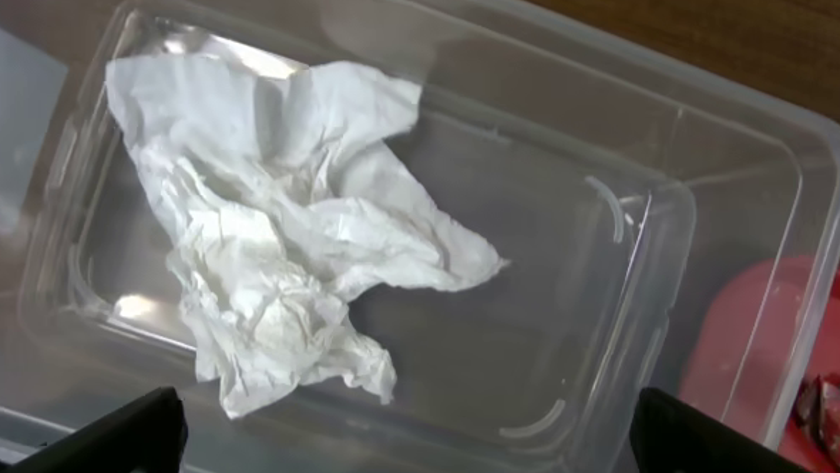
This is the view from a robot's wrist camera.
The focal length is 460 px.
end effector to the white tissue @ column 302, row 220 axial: 131 millimetres
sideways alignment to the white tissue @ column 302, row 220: 51 millimetres left
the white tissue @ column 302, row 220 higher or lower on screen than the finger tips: higher
